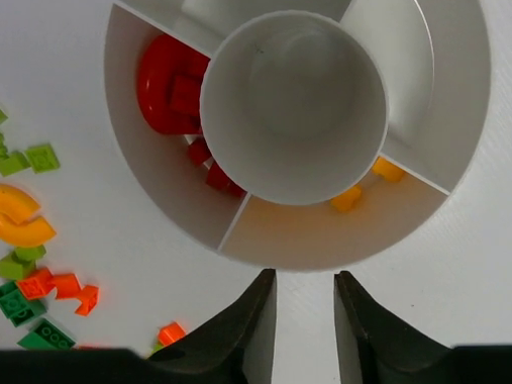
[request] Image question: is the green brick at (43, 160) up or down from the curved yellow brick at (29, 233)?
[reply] up
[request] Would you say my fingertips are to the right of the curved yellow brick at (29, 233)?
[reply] yes
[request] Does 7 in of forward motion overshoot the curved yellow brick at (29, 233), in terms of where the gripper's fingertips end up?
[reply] yes
